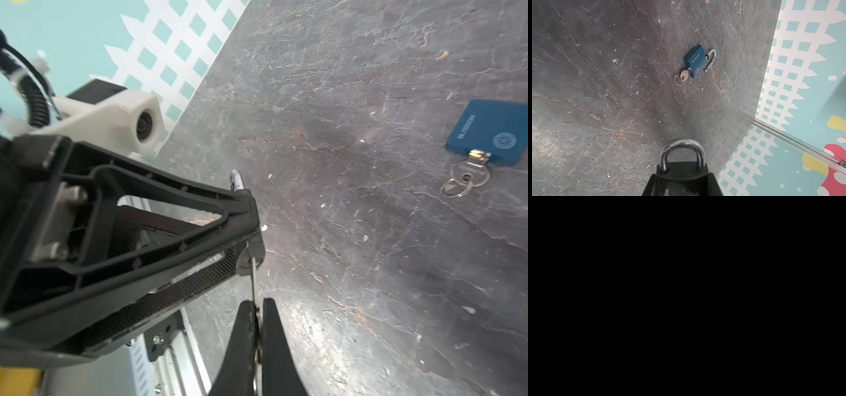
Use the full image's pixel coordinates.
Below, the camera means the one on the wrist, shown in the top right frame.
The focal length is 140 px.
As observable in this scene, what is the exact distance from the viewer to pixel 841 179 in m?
0.655

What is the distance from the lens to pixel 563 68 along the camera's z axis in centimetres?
11.4

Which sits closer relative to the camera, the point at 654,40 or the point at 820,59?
the point at 654,40

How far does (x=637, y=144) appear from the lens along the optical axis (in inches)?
8.39

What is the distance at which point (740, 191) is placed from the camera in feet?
2.255

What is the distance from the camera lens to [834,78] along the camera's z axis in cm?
51.3

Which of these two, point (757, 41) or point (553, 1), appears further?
point (757, 41)

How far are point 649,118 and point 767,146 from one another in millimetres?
809

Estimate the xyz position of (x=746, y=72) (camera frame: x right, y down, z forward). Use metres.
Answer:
(0.174, -0.072, 0.446)

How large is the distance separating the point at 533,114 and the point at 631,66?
0.095m

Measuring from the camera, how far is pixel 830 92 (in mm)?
544

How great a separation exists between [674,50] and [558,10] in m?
0.126

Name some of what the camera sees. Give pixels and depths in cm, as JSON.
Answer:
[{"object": "blue padlock", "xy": [695, 61], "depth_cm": 22.1}, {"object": "black padlock", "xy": [682, 171], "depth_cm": 8.6}]

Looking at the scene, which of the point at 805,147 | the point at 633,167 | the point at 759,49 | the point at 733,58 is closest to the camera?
the point at 633,167

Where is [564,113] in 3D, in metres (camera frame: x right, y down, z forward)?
(-0.120, 0.013, 0.125)

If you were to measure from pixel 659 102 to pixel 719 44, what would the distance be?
0.163 m

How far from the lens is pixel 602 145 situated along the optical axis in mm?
167

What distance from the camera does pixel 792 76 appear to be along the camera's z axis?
23.56 inches
